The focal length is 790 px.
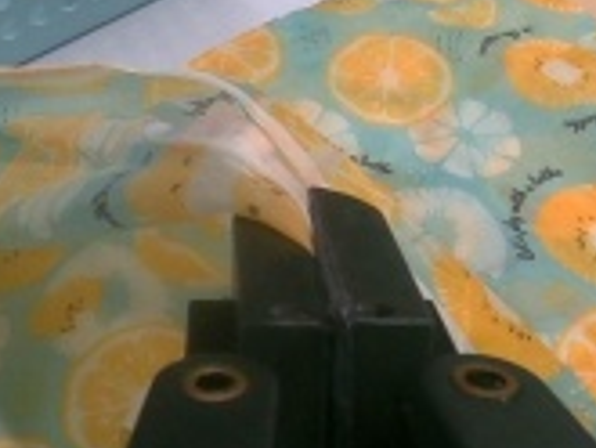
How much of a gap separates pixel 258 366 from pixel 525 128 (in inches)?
10.24

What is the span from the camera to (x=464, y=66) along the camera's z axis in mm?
333

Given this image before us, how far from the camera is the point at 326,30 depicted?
34.6 centimetres

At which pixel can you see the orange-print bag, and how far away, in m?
[586, 196], 0.293 m

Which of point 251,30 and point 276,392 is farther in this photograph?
point 251,30

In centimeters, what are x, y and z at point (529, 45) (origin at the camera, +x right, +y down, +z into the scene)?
(9.6, -7.5, 33.9)

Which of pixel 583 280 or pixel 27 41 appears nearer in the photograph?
pixel 583 280

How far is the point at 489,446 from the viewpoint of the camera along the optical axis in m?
0.065

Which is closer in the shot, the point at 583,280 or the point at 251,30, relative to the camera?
the point at 583,280

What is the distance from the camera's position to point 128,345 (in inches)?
9.61

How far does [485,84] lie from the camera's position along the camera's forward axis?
32.7cm

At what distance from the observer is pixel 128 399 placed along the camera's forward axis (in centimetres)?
23.7

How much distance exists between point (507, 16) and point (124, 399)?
0.769 ft

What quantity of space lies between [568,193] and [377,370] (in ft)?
0.764

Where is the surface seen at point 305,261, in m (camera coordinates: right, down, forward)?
(0.001, 0.005, 0.105)

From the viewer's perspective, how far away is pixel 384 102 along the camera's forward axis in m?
0.324

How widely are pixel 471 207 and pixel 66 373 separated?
0.153 meters

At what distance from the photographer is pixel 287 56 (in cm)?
33.6
